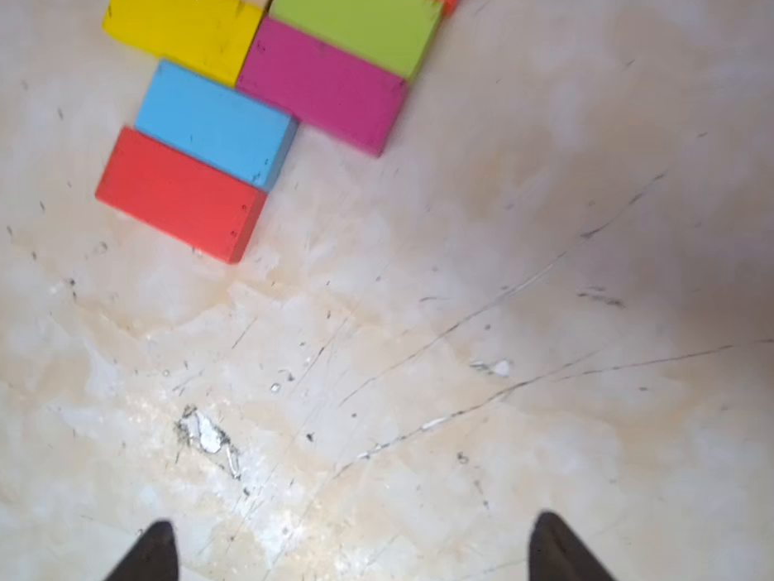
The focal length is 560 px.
Gust hitting the red brick @ (x=179, y=193) on its centre-facing side: would it move left or right in the photo? left
Rotating the image by a half turn, which half holds the red brick @ (x=179, y=193), left or right? right
